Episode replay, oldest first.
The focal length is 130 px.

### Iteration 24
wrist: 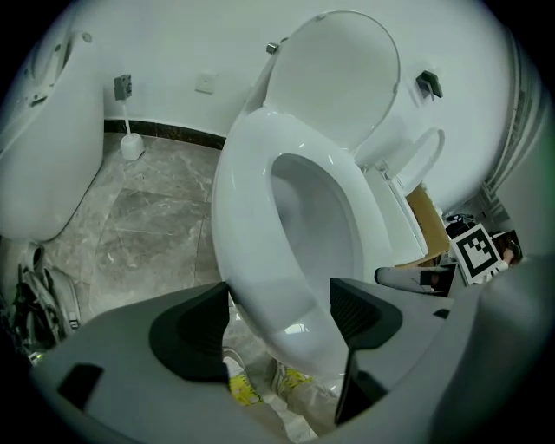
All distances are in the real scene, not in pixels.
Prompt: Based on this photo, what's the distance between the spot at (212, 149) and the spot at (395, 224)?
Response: 1124 millimeters

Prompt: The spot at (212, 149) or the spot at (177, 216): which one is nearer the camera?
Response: The spot at (177, 216)

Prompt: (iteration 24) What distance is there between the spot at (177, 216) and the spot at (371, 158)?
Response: 1183 millimeters


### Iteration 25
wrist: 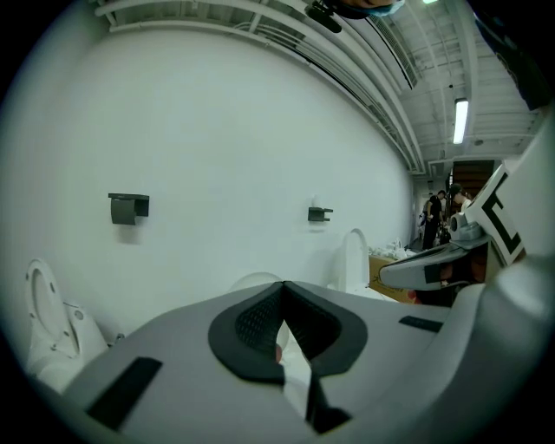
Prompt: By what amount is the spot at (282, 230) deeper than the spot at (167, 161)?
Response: 338 millimeters

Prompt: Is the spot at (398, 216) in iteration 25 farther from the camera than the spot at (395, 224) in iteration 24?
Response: Yes

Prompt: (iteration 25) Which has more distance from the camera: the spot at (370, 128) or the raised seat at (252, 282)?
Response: The spot at (370, 128)

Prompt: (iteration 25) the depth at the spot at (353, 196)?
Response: 1191 millimeters

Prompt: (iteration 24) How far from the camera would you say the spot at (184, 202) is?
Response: 468 millimeters

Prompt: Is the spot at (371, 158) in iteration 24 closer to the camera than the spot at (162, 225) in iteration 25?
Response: No

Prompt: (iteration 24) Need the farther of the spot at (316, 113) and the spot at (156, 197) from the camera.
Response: The spot at (156, 197)

